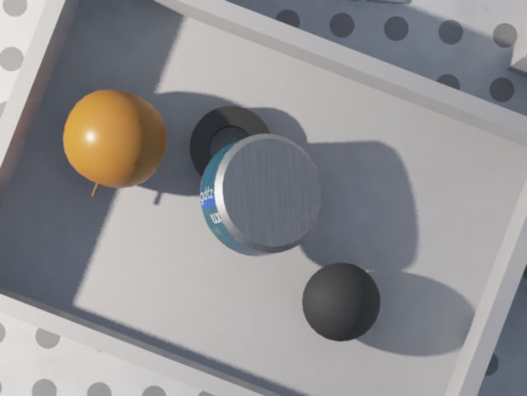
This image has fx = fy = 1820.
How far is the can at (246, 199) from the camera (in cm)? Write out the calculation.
Physical size ≈ 8.8 cm
Opposite edges: (204, 214), (319, 176)
Apparent size = √((319 - 204)² + (214 - 176)²) = 121 px
Distance = focal length × physical size / apparent size = 1820 × 8.8 / 121 = 132.4 cm
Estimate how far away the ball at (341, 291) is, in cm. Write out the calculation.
Physical size ≈ 5.5 cm
Opposite edges: (341, 263), (341, 341)
Apparent size = 341 - 263 = 78 px
Distance = focal length × physical size / apparent size = 1820 × 5.5 / 78 = 128.3 cm
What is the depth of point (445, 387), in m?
1.34
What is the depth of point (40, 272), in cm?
134.1
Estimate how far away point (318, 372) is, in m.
1.34
